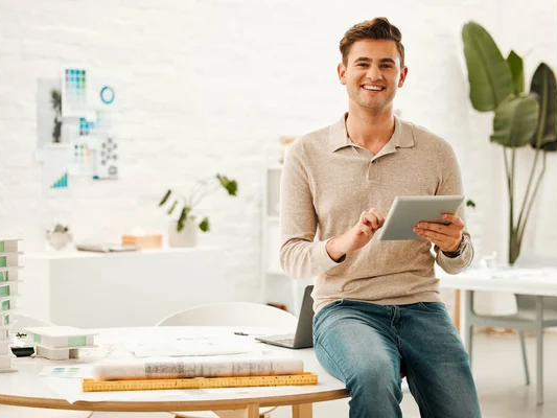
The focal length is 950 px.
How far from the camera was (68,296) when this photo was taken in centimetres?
486

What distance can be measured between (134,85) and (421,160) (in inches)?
137

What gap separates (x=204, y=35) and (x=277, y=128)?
877mm

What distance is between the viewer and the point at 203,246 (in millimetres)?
5985

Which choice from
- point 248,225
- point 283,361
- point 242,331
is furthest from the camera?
point 248,225

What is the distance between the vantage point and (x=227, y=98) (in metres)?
6.40

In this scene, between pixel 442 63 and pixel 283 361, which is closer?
pixel 283 361

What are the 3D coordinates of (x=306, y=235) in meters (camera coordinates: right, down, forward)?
(0.08, 0.08, 2.68)

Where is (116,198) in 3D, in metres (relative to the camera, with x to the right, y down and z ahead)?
(-0.99, -0.07, 5.77)

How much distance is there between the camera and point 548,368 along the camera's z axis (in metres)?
6.19

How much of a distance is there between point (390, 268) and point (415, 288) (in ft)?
0.29

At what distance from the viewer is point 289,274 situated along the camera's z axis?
8.77 ft

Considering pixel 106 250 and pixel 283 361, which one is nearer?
pixel 283 361

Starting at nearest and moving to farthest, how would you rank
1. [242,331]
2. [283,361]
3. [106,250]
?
1. [283,361]
2. [242,331]
3. [106,250]

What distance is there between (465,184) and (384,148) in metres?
5.10

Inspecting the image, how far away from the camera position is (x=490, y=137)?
24.0ft

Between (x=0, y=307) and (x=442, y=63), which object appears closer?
(x=0, y=307)

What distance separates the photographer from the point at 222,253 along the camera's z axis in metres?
5.79

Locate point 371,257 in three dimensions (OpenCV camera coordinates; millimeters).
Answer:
(252, 132, 2566)

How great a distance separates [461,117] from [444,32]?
69 cm

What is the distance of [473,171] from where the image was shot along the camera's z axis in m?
7.72

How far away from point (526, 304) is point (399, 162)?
3.28 metres

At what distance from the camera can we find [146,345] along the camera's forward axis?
254 cm
